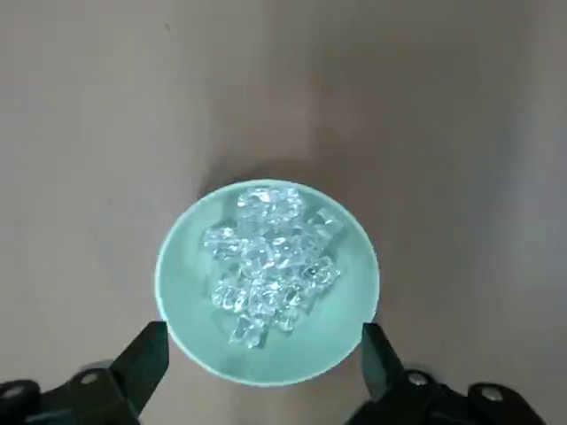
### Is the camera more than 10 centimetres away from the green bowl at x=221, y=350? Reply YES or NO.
YES

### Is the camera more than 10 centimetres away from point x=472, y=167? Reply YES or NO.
YES

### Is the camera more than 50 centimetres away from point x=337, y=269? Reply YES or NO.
NO

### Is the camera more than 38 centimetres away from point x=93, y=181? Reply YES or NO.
NO

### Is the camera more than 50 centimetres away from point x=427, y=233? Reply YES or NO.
NO

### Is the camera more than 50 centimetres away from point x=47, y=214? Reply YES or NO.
NO

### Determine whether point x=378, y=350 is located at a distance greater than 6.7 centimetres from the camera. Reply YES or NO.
YES

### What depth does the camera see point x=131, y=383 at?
About 11.0 centimetres

